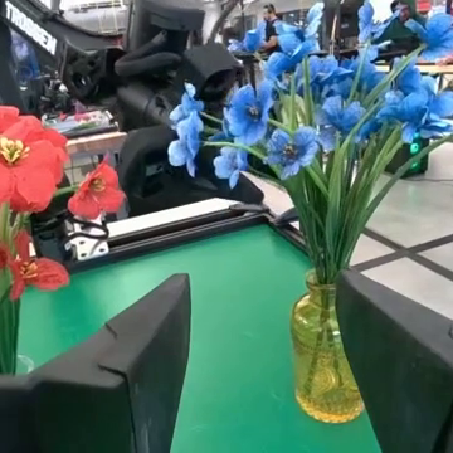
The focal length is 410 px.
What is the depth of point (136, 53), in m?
0.392
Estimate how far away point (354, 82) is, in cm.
23.5
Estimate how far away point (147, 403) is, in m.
0.068
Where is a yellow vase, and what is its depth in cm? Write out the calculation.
Pixel: (326, 389)
Edge pixels: (304, 295), (335, 421)
Span in pixels = √((335 - 304)² + (421 - 295)²) = 130 px
True span ≈ 11.1 cm
Distance from the camera = focal length · true span / span in pixels = 410 · 11.1 / 130 = 35.0 cm
